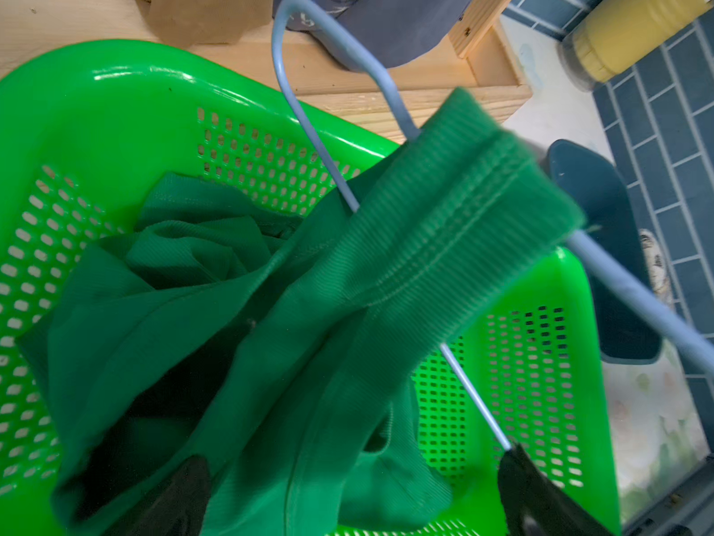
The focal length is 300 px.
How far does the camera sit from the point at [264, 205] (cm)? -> 22.1 cm
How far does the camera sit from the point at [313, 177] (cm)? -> 20.5 cm
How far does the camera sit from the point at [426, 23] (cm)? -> 26.4 cm
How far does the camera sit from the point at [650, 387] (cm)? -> 44.0 cm
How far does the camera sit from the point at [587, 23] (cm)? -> 54.4 cm
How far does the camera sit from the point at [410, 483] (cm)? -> 19.6 cm
